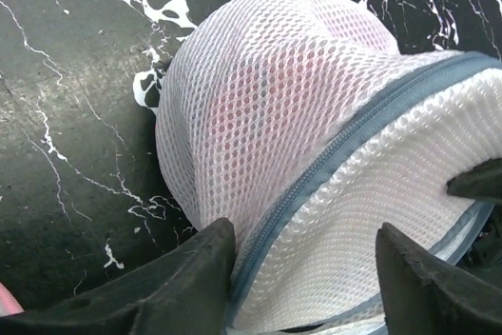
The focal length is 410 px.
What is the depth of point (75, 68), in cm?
21.7
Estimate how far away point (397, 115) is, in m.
0.12
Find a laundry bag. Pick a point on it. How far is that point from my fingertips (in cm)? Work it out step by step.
Where the fingertips would meet: pixel (303, 227), depth ~ 14.9 cm
Laundry bag: pixel (321, 128), depth ~ 13.2 cm
Forward = object depth - fingertip depth = 13.2 - 14.9 = -1.7 cm
Right of the fingertips ~ 0.6 cm
Down from the fingertips ~ -3.3 cm
Distance = sqrt(forward**2 + right**2 + down**2) = sqrt((-1.7)**2 + 0.6**2 + (-3.3)**2) = 3.8 cm
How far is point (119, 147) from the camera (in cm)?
22.9
